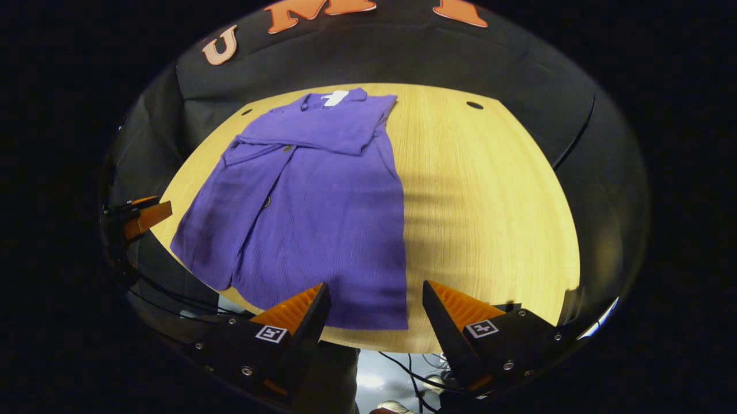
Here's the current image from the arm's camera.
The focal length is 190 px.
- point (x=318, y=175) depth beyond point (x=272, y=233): 4.5 cm
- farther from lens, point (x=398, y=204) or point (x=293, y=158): Point (x=293, y=158)
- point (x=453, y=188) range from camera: 23.2 cm
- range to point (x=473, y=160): 25.9 cm
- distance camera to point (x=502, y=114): 37.0 cm
